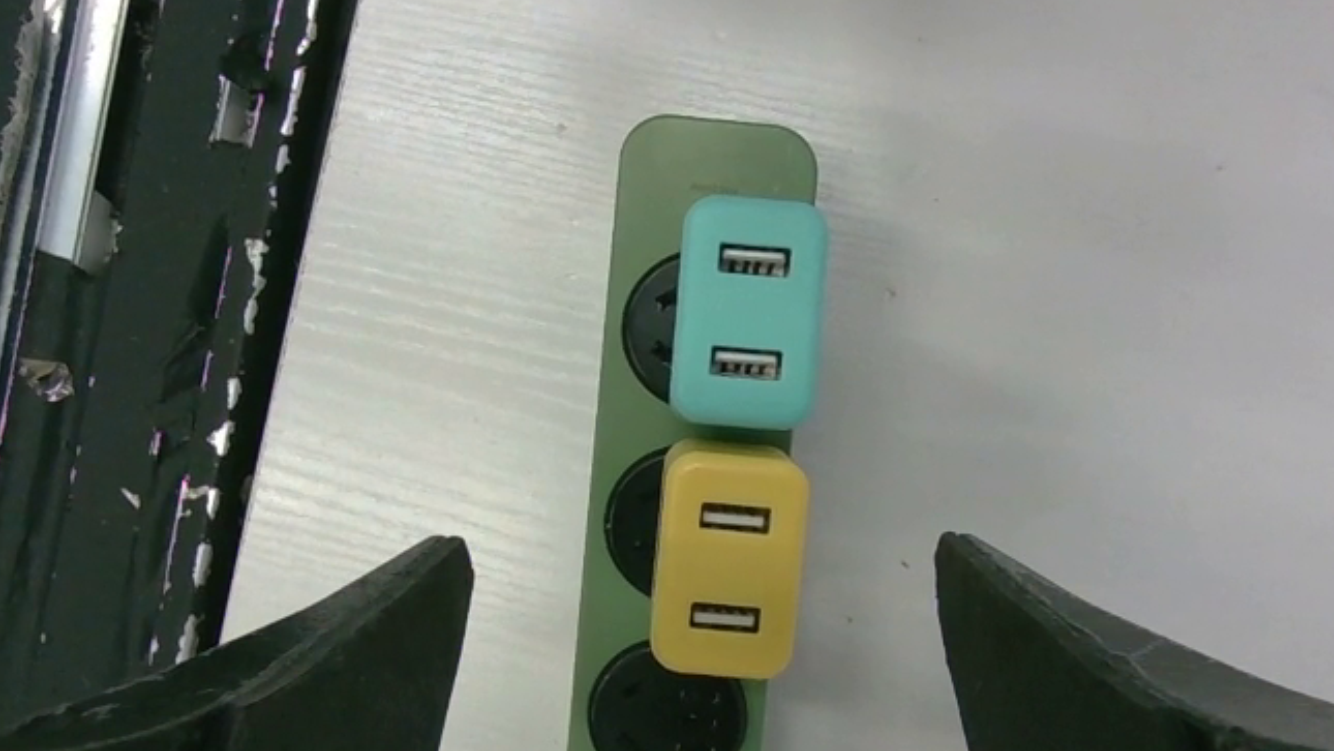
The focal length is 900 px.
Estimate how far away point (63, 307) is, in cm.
23.2
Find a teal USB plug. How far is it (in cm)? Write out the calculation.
Location: (751, 290)
Edges: (739, 427), (758, 199)
Size in pixels = sqrt((758 - 739)^2 + (427 - 199)^2) = 229 px
True size ≈ 4.0 cm
Distance from the camera = focal length * true size / size in pixels = 900 * 4.0 / 229 = 15.7 cm
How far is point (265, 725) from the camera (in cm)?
8.1
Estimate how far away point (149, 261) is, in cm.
23.1
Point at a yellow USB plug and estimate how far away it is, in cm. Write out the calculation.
Location: (733, 524)
Edges: (719, 674), (739, 446)
Size in pixels = sqrt((739 - 719)^2 + (674 - 446)^2) = 229 px
True size ≈ 4.1 cm
Distance from the camera = focal length * true size / size in pixels = 900 * 4.1 / 229 = 16.1 cm
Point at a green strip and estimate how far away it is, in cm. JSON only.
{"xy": [689, 158], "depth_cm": 20.1}
